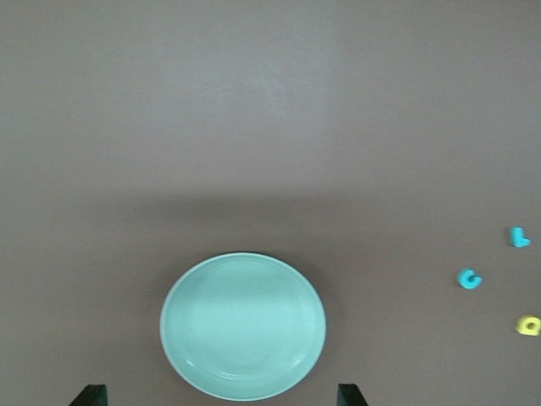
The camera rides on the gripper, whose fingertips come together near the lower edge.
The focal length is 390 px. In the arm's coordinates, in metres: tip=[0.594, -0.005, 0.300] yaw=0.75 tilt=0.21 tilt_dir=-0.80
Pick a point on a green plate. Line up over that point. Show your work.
Green plate: at (243, 325)
Spot straight below the gripper: (237, 220)
Error right in the picture ≈ 0.004 m
Error up in the picture ≈ -0.134 m
Picture right, in the arm's axes = (cos(yaw), sin(yaw)) = (cos(0.75), sin(0.75)) = (0.732, 0.682)
Picture up, in the arm's axes = (-sin(yaw), cos(yaw)) = (-0.682, 0.732)
Move = error right × picture right + error up × picture up = 0.004 × (0.732, 0.682) + (-0.134) × (-0.682, 0.732) = (0.094, -0.095) m
Target = tip + move = (0.594, -0.005) + (0.094, -0.095) = (0.688, -0.100) m
Length of the move = √(0.094² + (-0.095)²) = 0.134 m
Lined up to begin with (within 0.02 m)? 0.134 ≥ 0.02, so no
